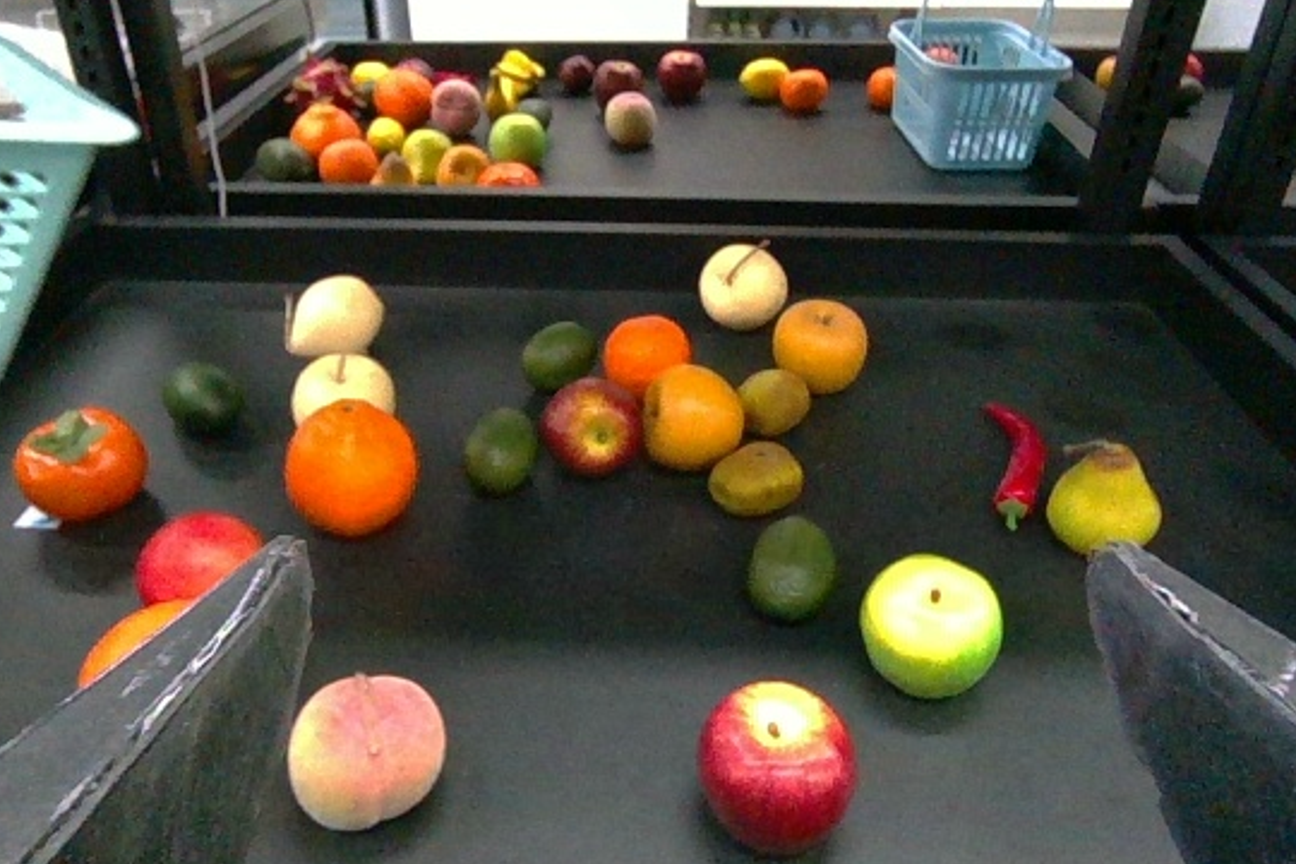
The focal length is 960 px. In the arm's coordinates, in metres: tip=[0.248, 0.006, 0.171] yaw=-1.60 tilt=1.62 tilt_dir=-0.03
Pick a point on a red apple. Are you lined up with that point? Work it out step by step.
Red apple: at (776, 747)
Going straight down, the gripper lands: below the image
Error right in the image ≈ 0.066 m
Error up in the image ≈ 0.265 m
Image right, in the arm's axes = (cos(yaw), sin(yaw)) = (cos(-1.60), sin(-1.60)) = (-0.029, -1.000)
Image up, in the arm's axes = (-sin(yaw), cos(yaw)) = (1.000, -0.029)
Move = error right * image right + error up * image up = 0.066 * (-0.029, -1.000) + 0.265 * (1.000, -0.029) = (0.263, -0.074) m
Target = tip + move = (0.248, 0.006) + (0.263, -0.074) = (0.511, -0.068) m
Length of the move = sqrt(0.263^2 + (-0.074)^2) = 0.273 m
Lined up (within 0.02 m)? 0.273 >= 0.02, so no
